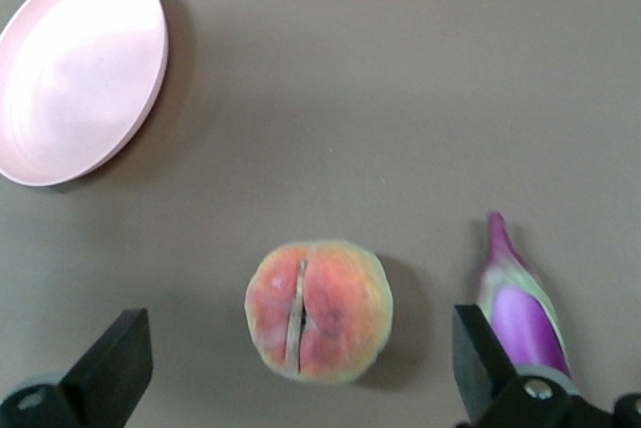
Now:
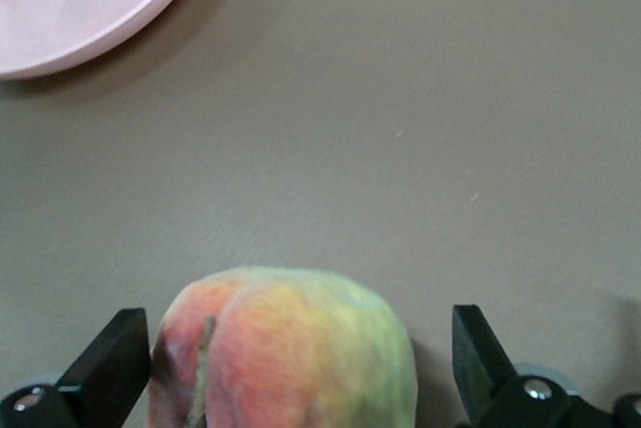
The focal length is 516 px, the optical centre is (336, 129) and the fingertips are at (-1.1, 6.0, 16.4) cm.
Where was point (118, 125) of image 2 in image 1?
[159, 187]
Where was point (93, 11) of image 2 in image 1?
[114, 108]
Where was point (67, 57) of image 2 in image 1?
[116, 146]
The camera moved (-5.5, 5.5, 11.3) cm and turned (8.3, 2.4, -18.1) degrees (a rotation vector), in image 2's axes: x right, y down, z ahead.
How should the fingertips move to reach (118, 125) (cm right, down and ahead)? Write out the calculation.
Match in image 1: (159, 187)
Lens distortion: small
Corrected for the turn = (159, 187) rotated by (-8.3, -2.4, 18.1) degrees = (109, 201)
Parallax in y = 201 - 125 = 76 px
Pixels from centre = 201 - 129 = 72 px
Depth = (focal length * move down - pixels from centre * move ahead) / parallax = (516 * 5.5 - 72 * 11.3) / 76 = (2838 - 813.6) / 76 = 2024.4 / 76 = 26.6 cm
Right of the camera = (x - centre x) * depth / focal length = (118 - 336) * 26.6 / 516 = -11.2 cm
Down from the camera = (y - centre y) * depth / focal length = (125 - 129) * 26.6 / 516 = -0.2 cm
Offset = (right, down, depth) - fingertips = (-11.2, -0.2, 26.6) - (-1.1, 6.0, 16.4) = (-10.1, -6.2, 10.2) cm
Would closing now pinch that exact spot? no
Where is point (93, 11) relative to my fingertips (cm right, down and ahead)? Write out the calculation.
Match in image 1: (114, 108)
Lens distortion: small
Corrected for the turn = (114, 108) rotated by (-8.3, -2.4, 18.1) degrees = (96, 109)
Parallax in y = 109 - 11 = 98 px
Pixels from centre = 109 - 129 = -20 px
Depth = (focal length * move down - pixels from centre * move ahead) / parallax = (516 * 5.5 - (-20) * 11.3) / 98 = (2838 - (-226)) / 98 = 3064 / 98 = 31.3 cm
Right of the camera ≈ -14.9 cm
Down from the camera ≈ -7.3 cm
Offset = (right, down, depth) - fingertips = (-14.9, -7.3, 31.3) - (-1.1, 6.0, 16.4) = (-13.8, -13.3, 14.9) cm
Would closing now pinch that exact spot? no
